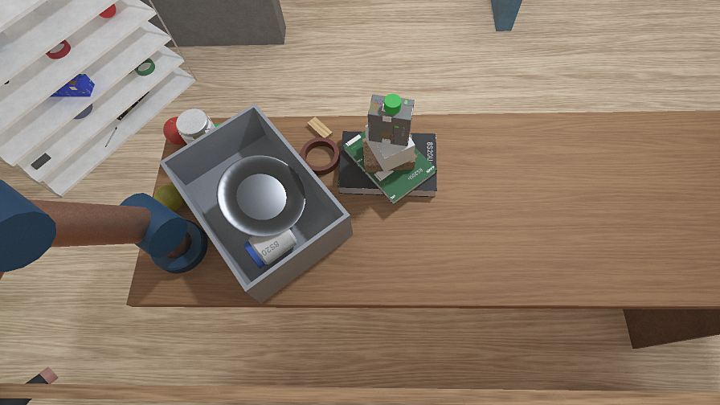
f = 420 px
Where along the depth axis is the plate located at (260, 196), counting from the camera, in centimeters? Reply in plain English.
Close to 93.7 centimetres.
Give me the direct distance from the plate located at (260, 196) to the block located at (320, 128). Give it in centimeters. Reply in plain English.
My estimate is 27.3 centimetres.
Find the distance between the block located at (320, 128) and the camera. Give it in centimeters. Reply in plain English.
The depth is 110.2 centimetres.
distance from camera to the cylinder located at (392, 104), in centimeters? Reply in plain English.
The depth is 80.9 centimetres.
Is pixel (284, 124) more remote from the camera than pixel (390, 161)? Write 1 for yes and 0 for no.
1
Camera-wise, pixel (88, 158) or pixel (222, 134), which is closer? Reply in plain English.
It's pixel (222, 134).
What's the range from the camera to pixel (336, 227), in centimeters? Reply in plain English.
That's 88.0 centimetres.
